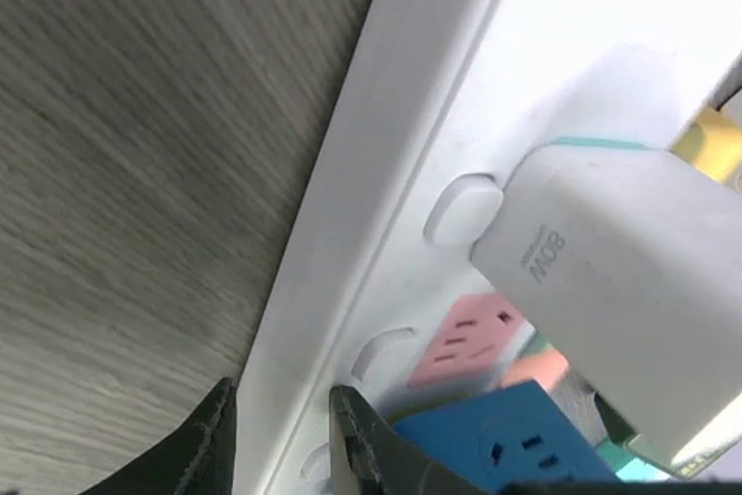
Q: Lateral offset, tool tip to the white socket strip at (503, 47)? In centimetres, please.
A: Right by 3.7 centimetres.
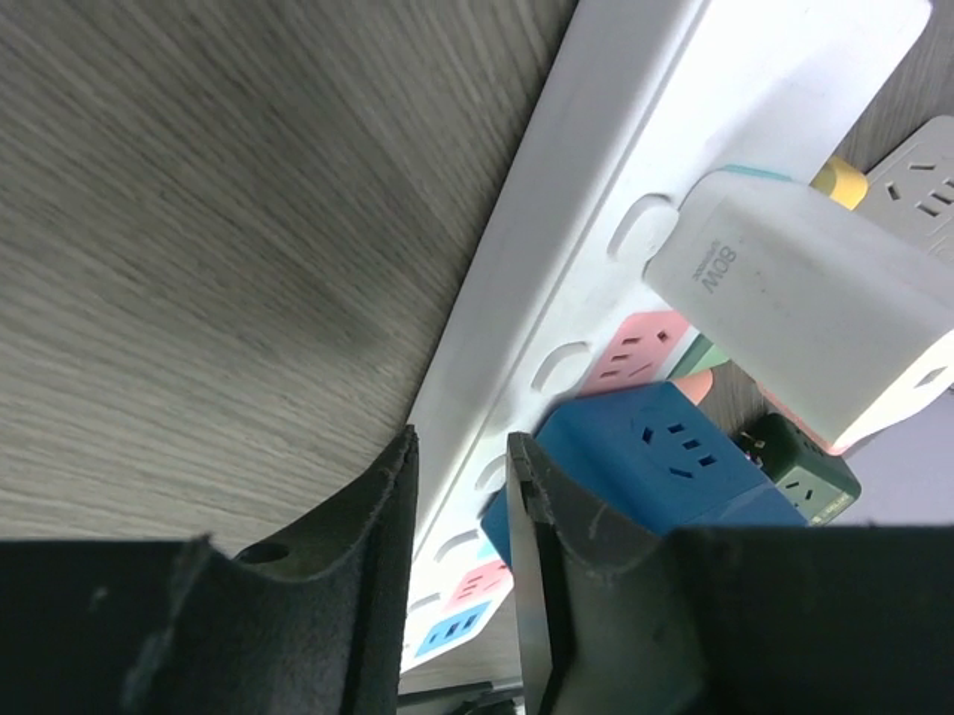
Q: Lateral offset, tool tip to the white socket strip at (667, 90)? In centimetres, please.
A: Right by 3.7 centimetres.
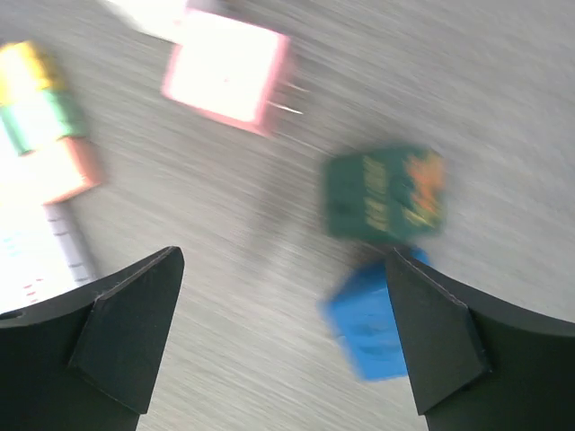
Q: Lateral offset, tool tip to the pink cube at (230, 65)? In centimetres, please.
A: Left by 3.5 centimetres.
